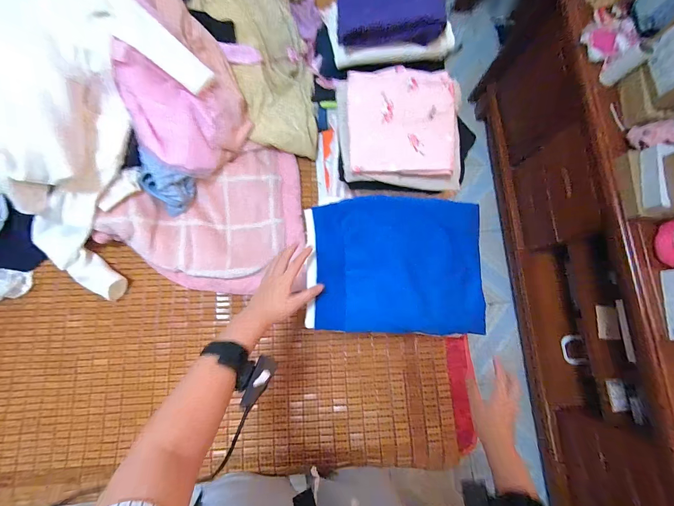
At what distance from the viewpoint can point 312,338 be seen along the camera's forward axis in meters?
0.717

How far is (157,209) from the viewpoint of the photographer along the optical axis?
690mm

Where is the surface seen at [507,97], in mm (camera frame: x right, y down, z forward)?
(676, -618, 1238)

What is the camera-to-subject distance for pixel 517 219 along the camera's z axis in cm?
122.6

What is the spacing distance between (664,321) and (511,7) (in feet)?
5.291

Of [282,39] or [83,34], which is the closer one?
[83,34]

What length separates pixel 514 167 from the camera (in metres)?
1.218

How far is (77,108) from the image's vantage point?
0.602 m

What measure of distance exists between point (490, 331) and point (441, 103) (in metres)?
1.130

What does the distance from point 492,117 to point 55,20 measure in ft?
4.667

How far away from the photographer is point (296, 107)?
2.590ft

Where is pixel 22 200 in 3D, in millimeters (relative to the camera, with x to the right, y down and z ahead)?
(-617, -102, 611)

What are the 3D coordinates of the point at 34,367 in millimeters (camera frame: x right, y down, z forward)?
(-662, 251, 680)

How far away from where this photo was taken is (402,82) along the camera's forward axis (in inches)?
23.27

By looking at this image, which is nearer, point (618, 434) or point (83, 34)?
point (83, 34)

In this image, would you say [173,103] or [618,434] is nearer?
[173,103]

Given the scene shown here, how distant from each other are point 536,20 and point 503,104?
27.2cm

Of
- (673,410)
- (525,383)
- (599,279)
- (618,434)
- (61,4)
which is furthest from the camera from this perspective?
(525,383)

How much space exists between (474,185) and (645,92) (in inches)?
27.43

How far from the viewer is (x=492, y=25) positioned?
61.66 inches

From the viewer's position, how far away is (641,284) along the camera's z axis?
74.9 centimetres

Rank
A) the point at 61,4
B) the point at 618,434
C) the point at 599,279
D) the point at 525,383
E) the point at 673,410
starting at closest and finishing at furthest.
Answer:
the point at 61,4 → the point at 673,410 → the point at 618,434 → the point at 599,279 → the point at 525,383

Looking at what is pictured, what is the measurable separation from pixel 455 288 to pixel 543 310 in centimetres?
79.6
